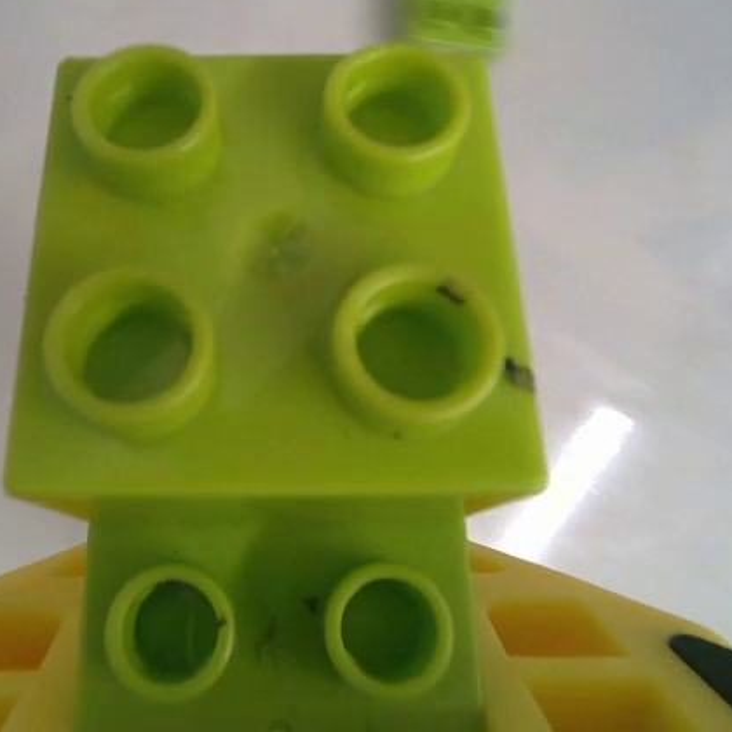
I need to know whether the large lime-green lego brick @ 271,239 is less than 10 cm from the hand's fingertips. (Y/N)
Y
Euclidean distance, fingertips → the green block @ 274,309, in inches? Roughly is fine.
2
